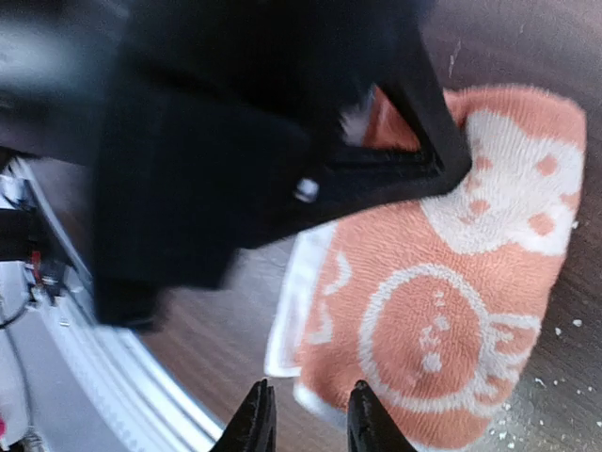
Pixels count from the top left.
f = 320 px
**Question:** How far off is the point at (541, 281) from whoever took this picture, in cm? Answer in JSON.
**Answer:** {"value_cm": 8.0}

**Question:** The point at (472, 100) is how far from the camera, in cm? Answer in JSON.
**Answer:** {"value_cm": 9.3}

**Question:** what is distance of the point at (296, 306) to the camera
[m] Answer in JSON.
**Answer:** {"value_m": 0.130}

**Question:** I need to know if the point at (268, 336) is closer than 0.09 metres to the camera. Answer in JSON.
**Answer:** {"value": false}

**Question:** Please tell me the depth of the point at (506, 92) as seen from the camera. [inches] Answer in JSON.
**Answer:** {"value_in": 3.3}

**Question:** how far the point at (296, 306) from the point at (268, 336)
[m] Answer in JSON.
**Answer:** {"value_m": 0.041}

